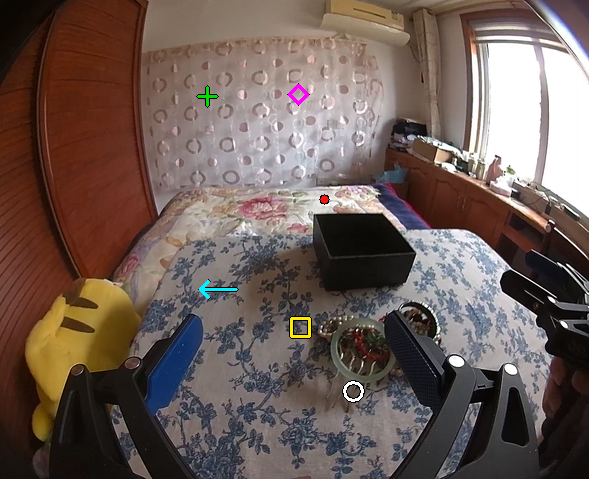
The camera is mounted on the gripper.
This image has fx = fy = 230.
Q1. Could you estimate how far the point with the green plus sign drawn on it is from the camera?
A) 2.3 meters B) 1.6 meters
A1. B)

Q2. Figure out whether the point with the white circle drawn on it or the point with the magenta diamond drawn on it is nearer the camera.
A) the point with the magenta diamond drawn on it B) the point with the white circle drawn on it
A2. B)

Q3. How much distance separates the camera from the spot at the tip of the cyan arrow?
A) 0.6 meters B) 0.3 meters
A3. B)

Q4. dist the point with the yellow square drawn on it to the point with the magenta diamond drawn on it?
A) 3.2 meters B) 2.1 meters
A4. B)

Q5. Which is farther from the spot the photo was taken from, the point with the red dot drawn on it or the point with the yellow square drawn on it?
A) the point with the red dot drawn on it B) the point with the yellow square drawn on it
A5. A)

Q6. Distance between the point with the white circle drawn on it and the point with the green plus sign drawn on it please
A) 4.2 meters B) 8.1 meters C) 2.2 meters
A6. C)

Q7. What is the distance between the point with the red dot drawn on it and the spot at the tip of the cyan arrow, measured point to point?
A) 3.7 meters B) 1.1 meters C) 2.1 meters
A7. B)

